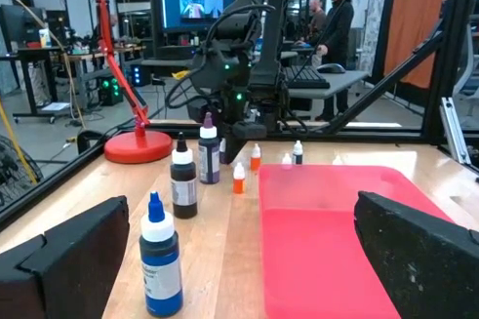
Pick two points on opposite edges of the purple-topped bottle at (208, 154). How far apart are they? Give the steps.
Real size ≈ 12.2 cm
Edge pixels: (208, 112), (208, 183)
Apparent size = 183 - 112 = 71 px
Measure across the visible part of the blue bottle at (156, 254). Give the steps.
Real size ≈ 3.2 cm
Edge pixels: (141, 256), (178, 252)
Apparent size = √((178 - 141)² + (256 - 252)²) = 37 px
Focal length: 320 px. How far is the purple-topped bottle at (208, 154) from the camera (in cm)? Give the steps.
Depth = focal length × real size / apparent size = 320 × 12.2 / 71 = 55.0 cm
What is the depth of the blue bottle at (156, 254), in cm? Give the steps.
Depth = focal length × real size / apparent size = 320 × 3.2 / 37 = 27.7 cm
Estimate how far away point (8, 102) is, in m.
4.17
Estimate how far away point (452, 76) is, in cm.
65.3
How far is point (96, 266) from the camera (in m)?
0.08
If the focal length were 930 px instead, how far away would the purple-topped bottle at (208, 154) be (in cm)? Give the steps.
Depth = focal length × real size / apparent size = 930 × 12.2 / 71 = 159.8 cm
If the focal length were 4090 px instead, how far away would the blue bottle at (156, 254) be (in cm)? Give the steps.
Depth = focal length × real size / apparent size = 4090 × 3.2 / 37 = 353.7 cm
